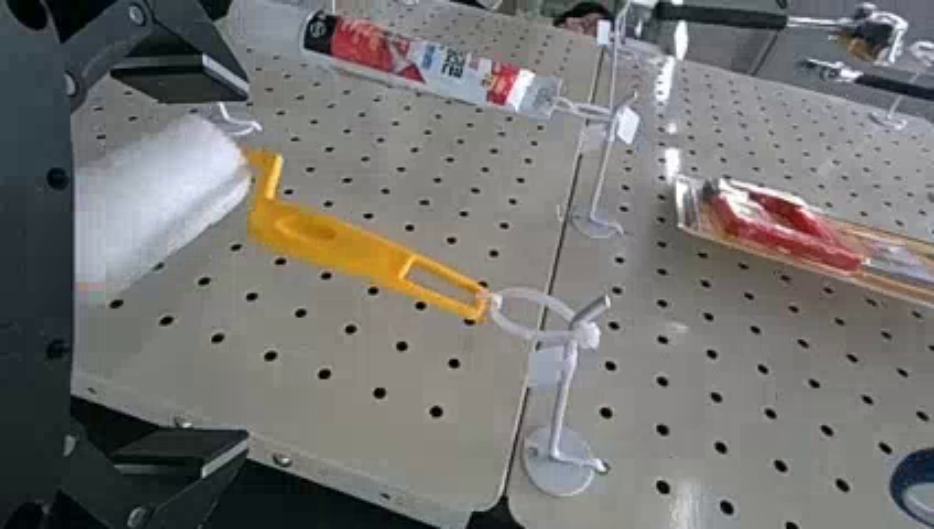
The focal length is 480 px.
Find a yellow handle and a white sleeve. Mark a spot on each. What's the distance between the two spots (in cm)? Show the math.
Yellow handle: pixel (353, 250), depth ≈ 16.9 cm
White sleeve: pixel (155, 217), depth ≈ 16.7 cm
Offset across the image ≈ 7.0 cm
Depth offset = 16.9 - 16.7 = 0.2 cm
Distance = sqrt(offset across the image^2 + depth offset^2) = sqrt(7.0^2 + 0.2^2) = 7.0 cm
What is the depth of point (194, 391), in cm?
22.0
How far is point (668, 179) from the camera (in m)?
0.402
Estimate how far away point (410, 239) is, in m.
0.309
